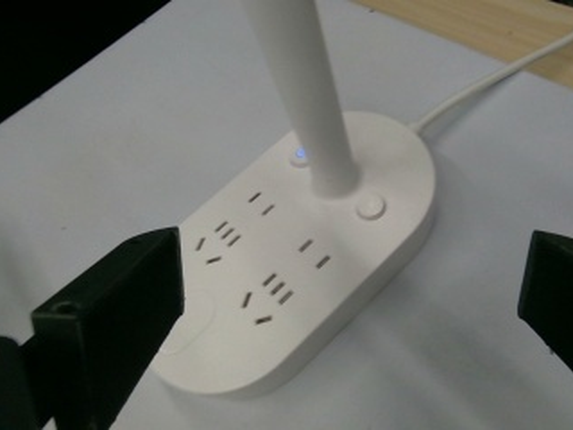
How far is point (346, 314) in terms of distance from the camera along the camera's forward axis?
0.616 ft

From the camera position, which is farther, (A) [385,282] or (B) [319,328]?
(A) [385,282]

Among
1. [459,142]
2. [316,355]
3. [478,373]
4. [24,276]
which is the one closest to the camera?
[478,373]

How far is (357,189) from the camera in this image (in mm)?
199

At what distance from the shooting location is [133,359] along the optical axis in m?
0.07

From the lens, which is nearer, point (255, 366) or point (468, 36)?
point (255, 366)

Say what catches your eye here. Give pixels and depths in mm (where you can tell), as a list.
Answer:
- power cord (509, 70)
- stem (308, 99): 147 mm

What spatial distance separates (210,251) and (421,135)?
147mm

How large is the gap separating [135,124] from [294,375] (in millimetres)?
246

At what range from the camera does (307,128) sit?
0.16m

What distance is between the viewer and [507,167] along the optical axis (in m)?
0.21

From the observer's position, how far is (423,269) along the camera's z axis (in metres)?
0.20

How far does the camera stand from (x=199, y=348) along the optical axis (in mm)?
184

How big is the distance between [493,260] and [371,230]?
2.58 inches

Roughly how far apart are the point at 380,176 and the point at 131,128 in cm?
22.7

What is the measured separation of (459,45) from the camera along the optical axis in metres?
0.27

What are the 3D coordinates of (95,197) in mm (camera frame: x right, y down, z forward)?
(-143, -13, 302)

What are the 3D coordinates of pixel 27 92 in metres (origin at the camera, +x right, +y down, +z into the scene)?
(-0.285, -0.136, 0.446)
